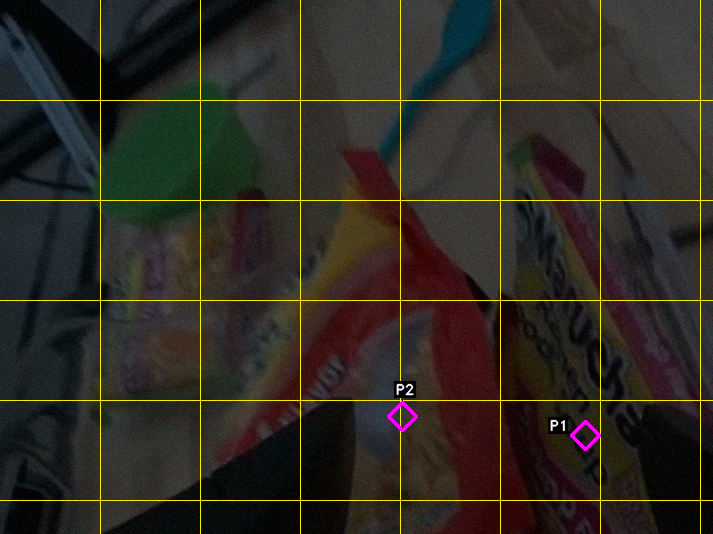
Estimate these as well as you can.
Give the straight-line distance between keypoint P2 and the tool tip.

1.3 inches.

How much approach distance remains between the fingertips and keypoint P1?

1.9 inches.

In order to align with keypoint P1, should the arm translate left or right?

Right.

